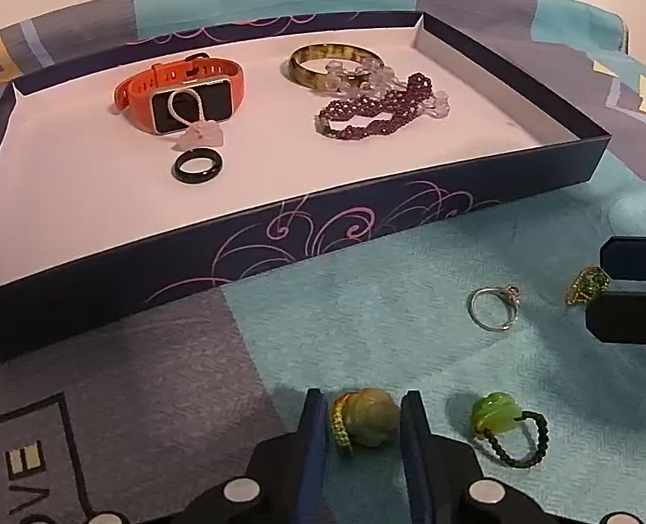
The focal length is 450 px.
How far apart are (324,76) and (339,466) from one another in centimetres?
21.2

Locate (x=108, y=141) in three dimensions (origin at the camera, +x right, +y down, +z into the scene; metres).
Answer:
(-0.112, -0.064, 0.212)

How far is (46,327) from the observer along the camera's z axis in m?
0.128

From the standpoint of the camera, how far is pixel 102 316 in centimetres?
13.8

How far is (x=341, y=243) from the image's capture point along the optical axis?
0.168m

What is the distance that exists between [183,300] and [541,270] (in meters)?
0.139

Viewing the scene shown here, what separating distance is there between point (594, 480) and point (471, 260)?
95 mm

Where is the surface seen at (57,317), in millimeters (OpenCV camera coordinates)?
(-87, 16, 128)

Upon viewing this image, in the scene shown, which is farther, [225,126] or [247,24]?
[247,24]

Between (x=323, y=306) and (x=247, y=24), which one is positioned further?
(x=247, y=24)

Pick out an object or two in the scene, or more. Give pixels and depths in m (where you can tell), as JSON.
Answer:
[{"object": "navy tray", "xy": [284, 252], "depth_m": 0.156}, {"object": "silver ring", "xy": [493, 307]}, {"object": "tan bead ring", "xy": [365, 419]}, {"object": "green bead ring", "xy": [504, 435]}]

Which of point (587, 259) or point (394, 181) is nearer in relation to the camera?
point (394, 181)

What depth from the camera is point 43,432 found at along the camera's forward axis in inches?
4.46

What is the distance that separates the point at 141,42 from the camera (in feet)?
0.789

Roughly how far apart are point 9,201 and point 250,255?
135 mm

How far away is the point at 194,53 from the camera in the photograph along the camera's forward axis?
0.856 ft

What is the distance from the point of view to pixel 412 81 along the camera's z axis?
9.22 inches

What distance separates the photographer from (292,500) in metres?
0.075
